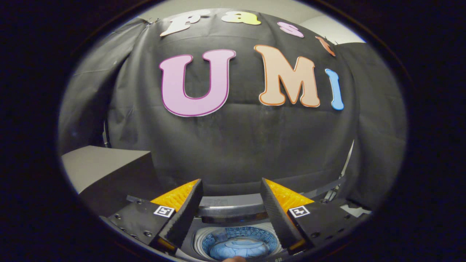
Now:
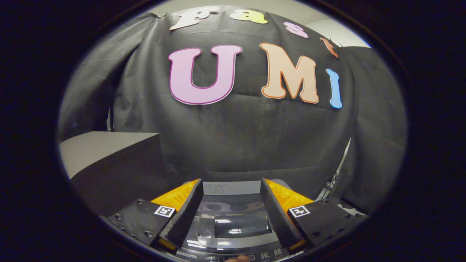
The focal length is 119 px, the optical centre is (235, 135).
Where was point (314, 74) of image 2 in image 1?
[313, 76]
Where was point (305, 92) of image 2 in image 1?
[306, 96]
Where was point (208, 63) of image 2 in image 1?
[200, 70]
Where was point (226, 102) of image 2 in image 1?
[222, 112]
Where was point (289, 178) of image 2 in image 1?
[293, 185]
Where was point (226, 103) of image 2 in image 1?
[223, 113]
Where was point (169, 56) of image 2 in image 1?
[160, 65]
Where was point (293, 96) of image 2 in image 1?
[293, 101]
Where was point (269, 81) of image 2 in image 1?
[267, 86]
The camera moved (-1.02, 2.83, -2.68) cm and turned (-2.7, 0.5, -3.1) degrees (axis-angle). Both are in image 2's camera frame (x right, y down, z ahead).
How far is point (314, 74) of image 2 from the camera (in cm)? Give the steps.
Match in image 1: (313, 76)
Lens distortion: too large to triangulate
Estimated depth ≈ 41.3 cm
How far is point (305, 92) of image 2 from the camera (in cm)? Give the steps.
Match in image 1: (306, 96)
Lens distortion: too large to triangulate
Estimated depth ≈ 43.6 cm
